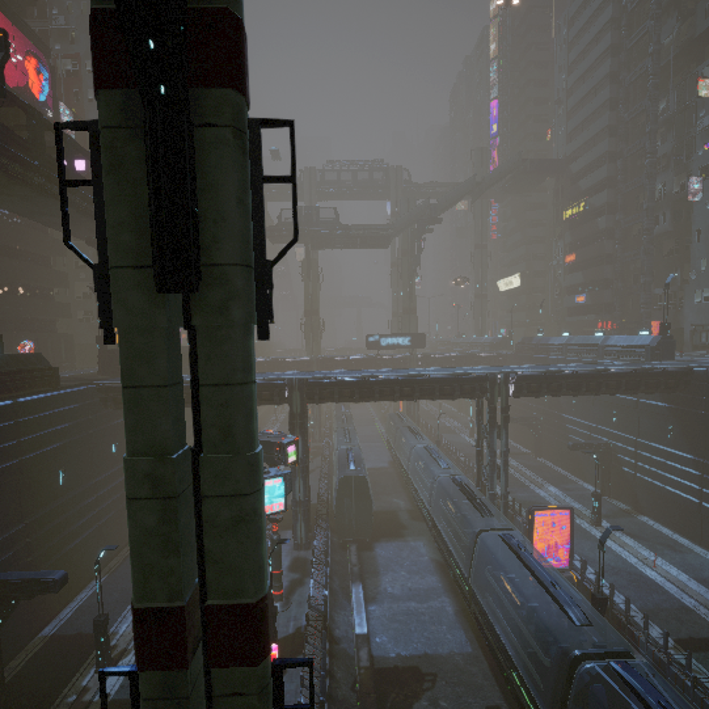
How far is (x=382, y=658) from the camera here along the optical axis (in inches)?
776

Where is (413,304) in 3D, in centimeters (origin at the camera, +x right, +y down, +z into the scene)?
(925, -771, 6749)

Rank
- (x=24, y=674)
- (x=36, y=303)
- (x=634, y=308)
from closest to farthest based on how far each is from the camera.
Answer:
(x=24, y=674) < (x=36, y=303) < (x=634, y=308)

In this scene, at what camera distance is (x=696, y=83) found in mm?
40398

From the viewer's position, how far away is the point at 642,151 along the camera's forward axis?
5108 centimetres

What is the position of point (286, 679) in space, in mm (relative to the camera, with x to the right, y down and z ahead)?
(-2940, 13934, 17176)

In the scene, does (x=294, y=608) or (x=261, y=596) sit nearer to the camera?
(x=261, y=596)

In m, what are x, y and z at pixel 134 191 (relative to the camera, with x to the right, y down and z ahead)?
(-3.28, -2.39, 6.28)

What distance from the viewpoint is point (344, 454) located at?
3729 cm

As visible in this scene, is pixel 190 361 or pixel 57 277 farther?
pixel 57 277

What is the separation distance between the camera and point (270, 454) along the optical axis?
2144 cm

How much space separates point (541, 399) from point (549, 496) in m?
14.7

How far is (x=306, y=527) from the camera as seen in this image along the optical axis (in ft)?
91.9

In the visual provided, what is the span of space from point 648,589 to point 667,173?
4388 cm

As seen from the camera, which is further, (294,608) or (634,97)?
(634,97)

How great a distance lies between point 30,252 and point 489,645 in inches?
1828

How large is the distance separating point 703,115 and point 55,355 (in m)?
66.2

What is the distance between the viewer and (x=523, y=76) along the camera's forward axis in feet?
259

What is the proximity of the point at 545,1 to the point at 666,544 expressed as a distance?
8918 cm

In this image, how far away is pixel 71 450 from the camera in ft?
77.0

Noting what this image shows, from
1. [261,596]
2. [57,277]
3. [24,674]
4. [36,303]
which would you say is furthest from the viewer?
[57,277]

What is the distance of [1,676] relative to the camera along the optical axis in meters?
16.8

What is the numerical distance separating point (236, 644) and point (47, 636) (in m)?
21.2
